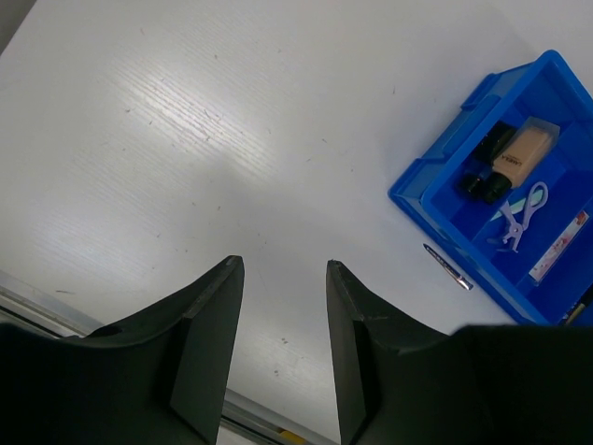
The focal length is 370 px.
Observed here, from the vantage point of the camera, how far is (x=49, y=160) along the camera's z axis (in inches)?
13.84

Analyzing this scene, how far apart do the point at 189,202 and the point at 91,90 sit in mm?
139

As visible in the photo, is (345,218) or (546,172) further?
(546,172)

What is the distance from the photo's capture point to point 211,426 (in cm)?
10.2

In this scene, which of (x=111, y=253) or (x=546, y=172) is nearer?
(x=111, y=253)

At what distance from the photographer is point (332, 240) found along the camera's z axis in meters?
0.421

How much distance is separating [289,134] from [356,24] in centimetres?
13.5

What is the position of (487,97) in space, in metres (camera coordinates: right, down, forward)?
(0.195, -0.127, 0.371)

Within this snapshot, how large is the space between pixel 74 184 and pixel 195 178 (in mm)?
117

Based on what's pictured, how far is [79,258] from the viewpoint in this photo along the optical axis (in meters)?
0.372

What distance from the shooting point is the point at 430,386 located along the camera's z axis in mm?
43

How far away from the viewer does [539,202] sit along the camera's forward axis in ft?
1.489

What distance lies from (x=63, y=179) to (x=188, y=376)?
0.352 metres

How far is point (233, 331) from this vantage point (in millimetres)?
134

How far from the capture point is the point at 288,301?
1.388ft

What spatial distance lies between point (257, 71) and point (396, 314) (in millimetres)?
343

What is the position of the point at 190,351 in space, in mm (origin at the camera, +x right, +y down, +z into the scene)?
(-24, 29, 83)

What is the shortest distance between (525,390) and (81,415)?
0.051m

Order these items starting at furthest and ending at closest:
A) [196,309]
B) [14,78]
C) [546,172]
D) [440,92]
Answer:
[546,172]
[440,92]
[14,78]
[196,309]

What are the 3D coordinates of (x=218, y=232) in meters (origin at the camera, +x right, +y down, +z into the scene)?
(-0.083, 0.011, 0.394)

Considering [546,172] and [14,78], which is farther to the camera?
[546,172]

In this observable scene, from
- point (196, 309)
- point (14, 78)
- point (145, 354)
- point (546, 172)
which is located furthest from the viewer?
point (546, 172)

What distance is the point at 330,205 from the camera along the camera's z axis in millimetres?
414
